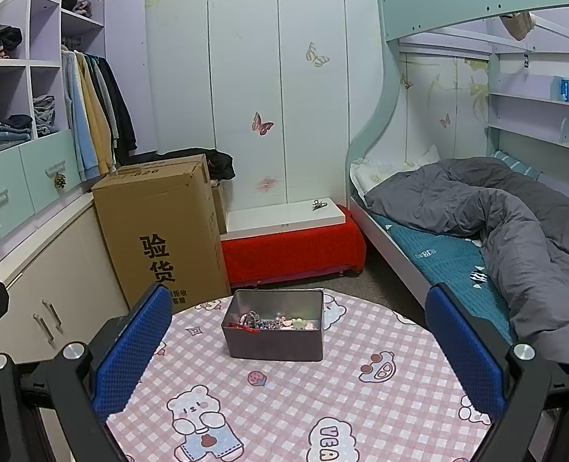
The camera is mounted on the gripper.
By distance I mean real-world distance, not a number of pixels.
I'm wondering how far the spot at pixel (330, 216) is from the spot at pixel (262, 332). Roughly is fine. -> around 131 centimeters
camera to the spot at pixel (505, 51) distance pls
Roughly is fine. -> around 152 centimeters
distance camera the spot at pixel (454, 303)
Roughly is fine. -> around 9 centimeters
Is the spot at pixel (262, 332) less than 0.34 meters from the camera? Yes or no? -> no
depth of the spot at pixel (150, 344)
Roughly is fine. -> around 10 centimeters
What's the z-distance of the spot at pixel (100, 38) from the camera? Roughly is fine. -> around 128 centimeters
